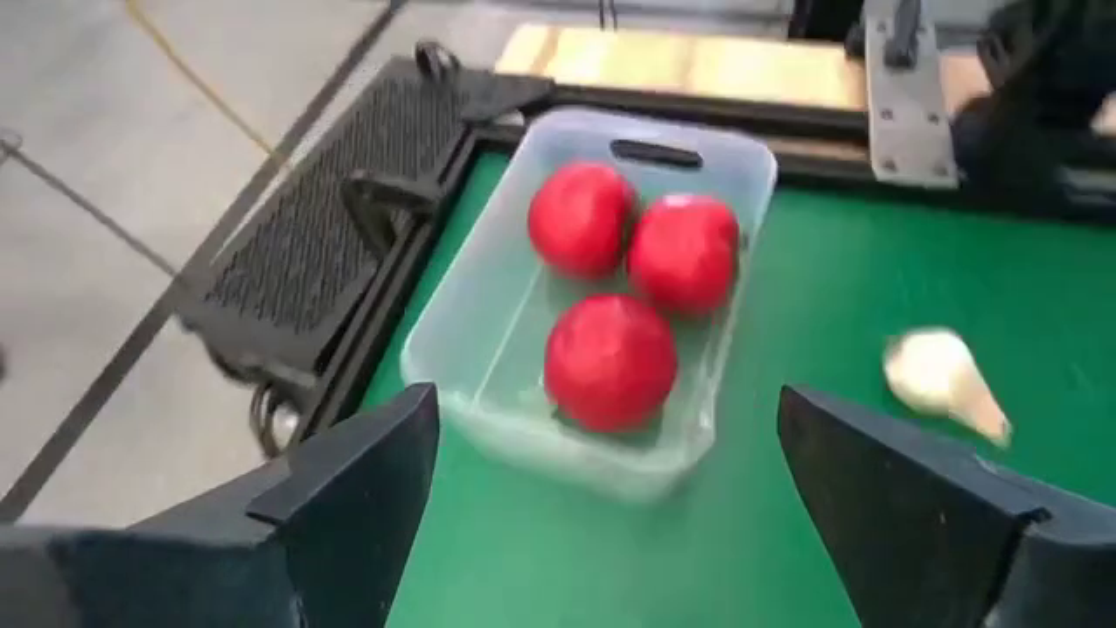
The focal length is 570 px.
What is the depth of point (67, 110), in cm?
205.0
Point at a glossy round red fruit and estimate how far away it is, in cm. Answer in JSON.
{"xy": [611, 368], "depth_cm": 25.8}
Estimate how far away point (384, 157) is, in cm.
83.3
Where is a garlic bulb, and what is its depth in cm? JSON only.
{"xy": [935, 381], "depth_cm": 27.2}
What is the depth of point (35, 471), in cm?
132.3
